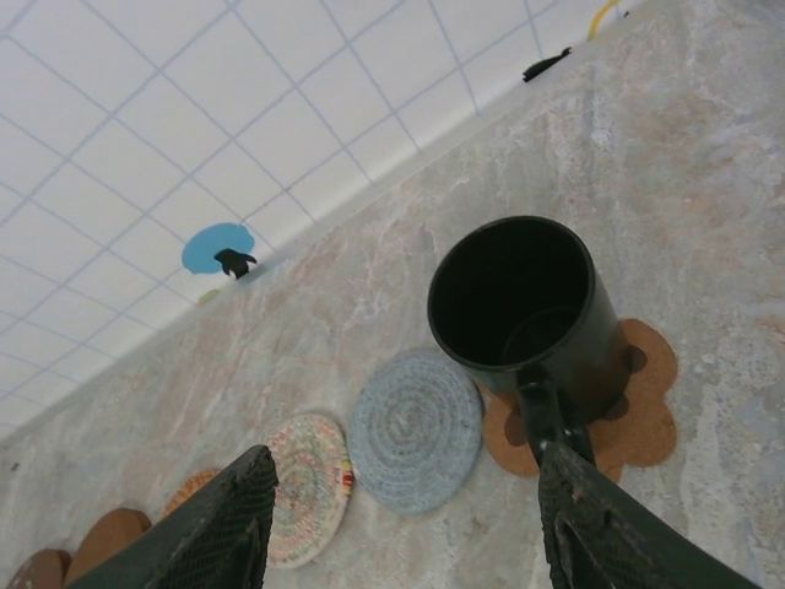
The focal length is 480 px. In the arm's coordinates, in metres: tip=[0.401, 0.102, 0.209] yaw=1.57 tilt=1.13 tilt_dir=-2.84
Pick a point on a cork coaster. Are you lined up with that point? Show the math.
Cork coaster: at (633, 435)
Spot straight below the gripper: (615, 556)
Offset right in the image ≈ 0.022 m
Offset up in the image ≈ 0.056 m
Image right, in the arm's axes = (cos(yaw), sin(yaw)) = (cos(1.57), sin(1.57)) = (0.001, 1.000)
Image up, in the arm's axes = (-sin(yaw), cos(yaw)) = (-1.000, 0.001)
Move = offset right × image right + offset up × image up = 0.022 × (0.001, 1.000) + 0.056 × (-1.000, 0.001) = (-0.056, 0.022) m
Target = tip + move = (0.401, 0.102) + (-0.056, 0.022) = (0.345, 0.124) m
Length of the move = √((-0.056)² + 0.022²) = 0.060 m
Lined up (within 0.02 m)? 0.060 ≥ 0.02, so no
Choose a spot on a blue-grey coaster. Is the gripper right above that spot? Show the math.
Blue-grey coaster: at (415, 428)
Spot straight below the gripper: (615, 556)
Offset right in the image ≈ -0.109 m
Offset up in the image ≈ 0.081 m
Image right, in the arm's axes = (cos(yaw), sin(yaw)) = (cos(1.57), sin(1.57)) = (0.001, 1.000)
Image up, in the arm's axes = (-sin(yaw), cos(yaw)) = (-1.000, 0.001)
Move = offset right × image right + offset up × image up = -0.109 × (0.001, 1.000) + 0.081 × (-1.000, 0.001) = (-0.081, -0.109) m
Target = tip + move = (0.401, 0.102) + (-0.081, -0.109) = (0.320, -0.007) m
Length of the move = √((-0.081)² + (-0.109)²) = 0.136 m
Lined up (within 0.02 m)? 0.136 ≥ 0.02, so no
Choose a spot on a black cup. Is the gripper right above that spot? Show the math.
Black cup: at (521, 313)
Spot straight below the gripper: (615, 556)
Offset right in the image ≈ -0.021 m
Offset up in the image ≈ 0.134 m
Image right, in the arm's axes = (cos(yaw), sin(yaw)) = (cos(1.57), sin(1.57)) = (0.001, 1.000)
Image up, in the arm's axes = (-sin(yaw), cos(yaw)) = (-1.000, 0.001)
Move = offset right × image right + offset up × image up = -0.021 × (0.001, 1.000) + 0.134 × (-1.000, 0.001) = (-0.134, -0.021) m
Target = tip + move = (0.401, 0.102) + (-0.134, -0.021) = (0.267, 0.081) m
Length of the move = √((-0.134)² + (-0.021)²) = 0.136 m
Lined up (within 0.02 m)? 0.136 ≥ 0.02, so no
